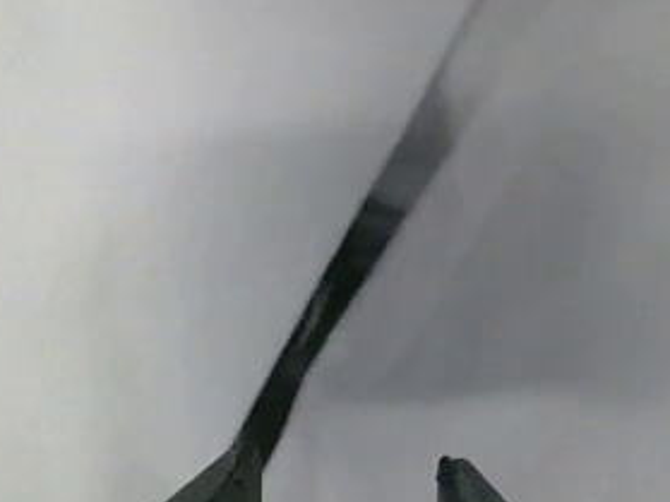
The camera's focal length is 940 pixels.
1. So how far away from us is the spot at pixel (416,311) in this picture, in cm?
about 17.3 cm
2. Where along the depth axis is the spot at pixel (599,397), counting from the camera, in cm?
about 18.0 cm
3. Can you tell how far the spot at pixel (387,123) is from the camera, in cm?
about 15.9 cm
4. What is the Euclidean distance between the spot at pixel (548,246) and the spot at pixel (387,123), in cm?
about 3.7 cm
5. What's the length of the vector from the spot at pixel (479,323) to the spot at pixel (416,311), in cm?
about 1.2 cm
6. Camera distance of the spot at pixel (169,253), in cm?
about 16.5 cm
